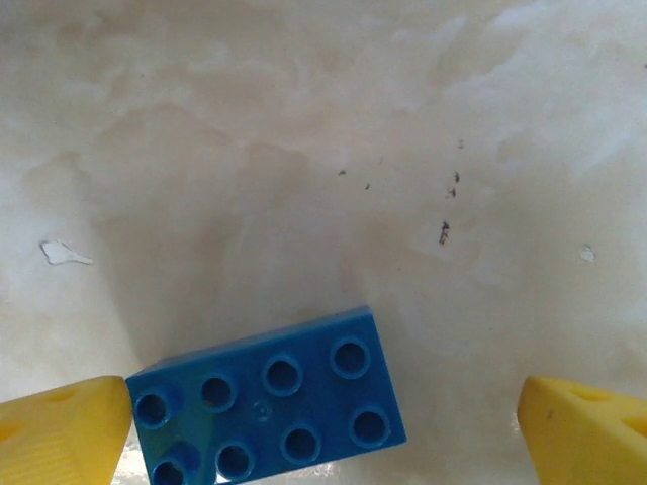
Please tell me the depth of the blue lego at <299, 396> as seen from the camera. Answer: ~9.3cm.
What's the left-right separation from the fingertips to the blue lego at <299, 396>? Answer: Left: 0.6cm.
